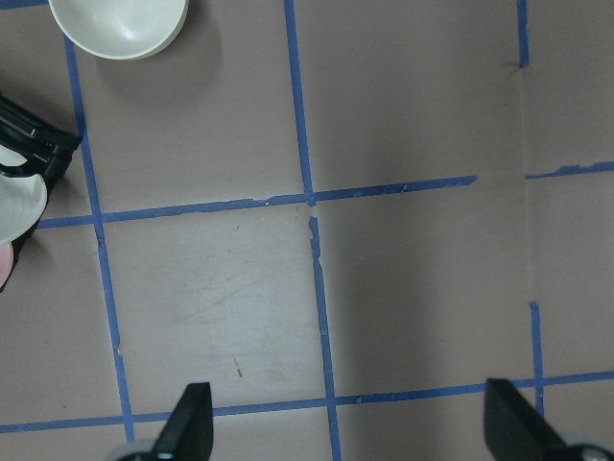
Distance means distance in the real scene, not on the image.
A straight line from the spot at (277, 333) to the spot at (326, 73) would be 294 mm long.
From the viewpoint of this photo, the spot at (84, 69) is 482 mm away.
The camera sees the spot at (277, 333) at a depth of 511 mm.
